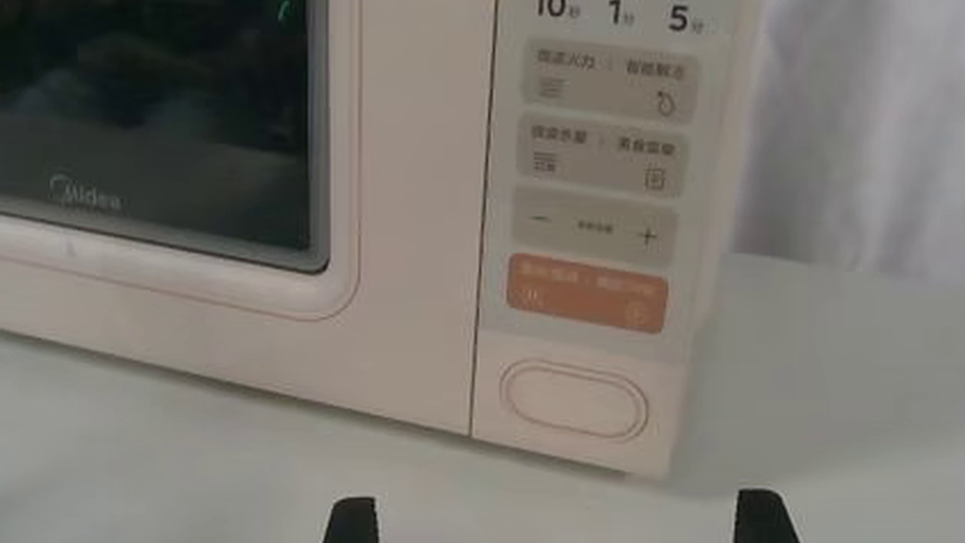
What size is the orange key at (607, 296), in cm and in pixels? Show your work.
Real size ≈ 5.8 cm
Edge pixels: (507, 279), (664, 307)
Size in the image = √((664 - 507)² + (307 - 279)²) = 159 px
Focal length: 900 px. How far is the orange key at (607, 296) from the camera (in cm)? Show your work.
Distance = focal length · real size / size in the image = 900 · 5.8 / 159 = 32.8 cm
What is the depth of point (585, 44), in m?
0.295
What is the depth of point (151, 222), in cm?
37.5
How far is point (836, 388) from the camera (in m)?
0.446
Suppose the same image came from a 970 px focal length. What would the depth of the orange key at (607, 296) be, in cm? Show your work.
Distance = focal length · real size / size in the image = 970 · 5.8 / 159 = 35.4 cm
